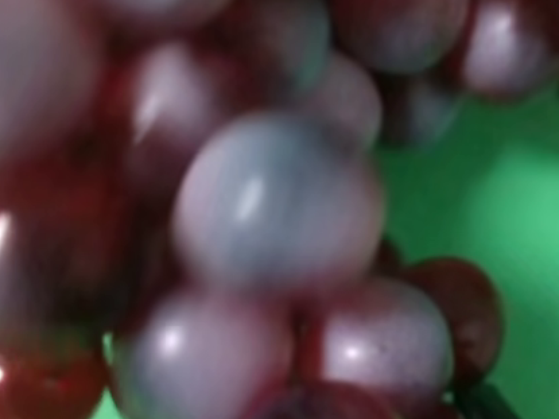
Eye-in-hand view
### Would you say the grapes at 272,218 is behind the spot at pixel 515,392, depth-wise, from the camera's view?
no

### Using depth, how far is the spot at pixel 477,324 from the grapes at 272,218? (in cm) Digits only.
4.1

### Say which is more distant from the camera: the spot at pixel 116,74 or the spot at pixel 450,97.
spot at pixel 450,97

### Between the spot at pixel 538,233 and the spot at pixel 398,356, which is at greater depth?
spot at pixel 538,233

